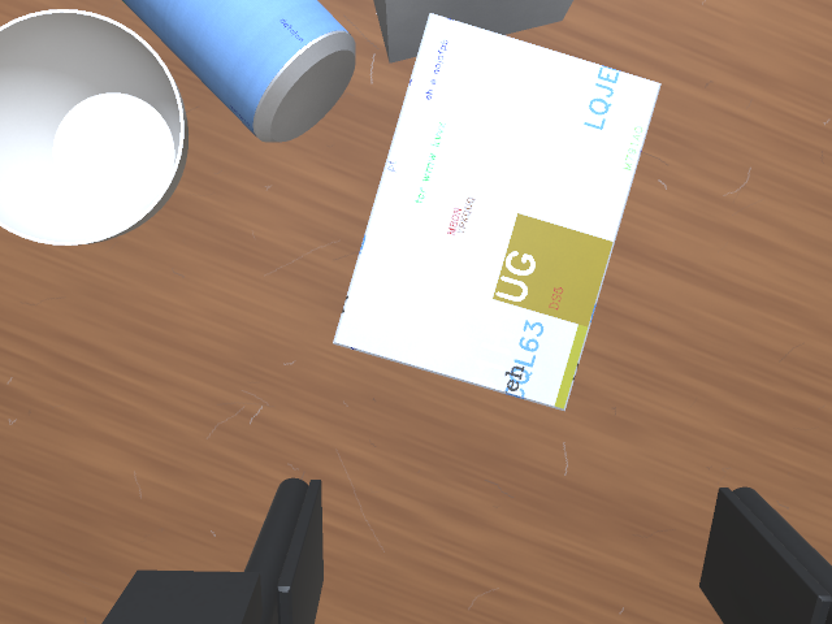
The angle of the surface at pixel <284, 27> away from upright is 78 degrees.
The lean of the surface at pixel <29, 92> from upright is 30 degrees.
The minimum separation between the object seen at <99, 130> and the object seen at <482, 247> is 75 millimetres.
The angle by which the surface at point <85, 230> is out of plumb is 28 degrees.
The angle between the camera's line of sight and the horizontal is 89 degrees.
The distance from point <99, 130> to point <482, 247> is 174 millimetres.
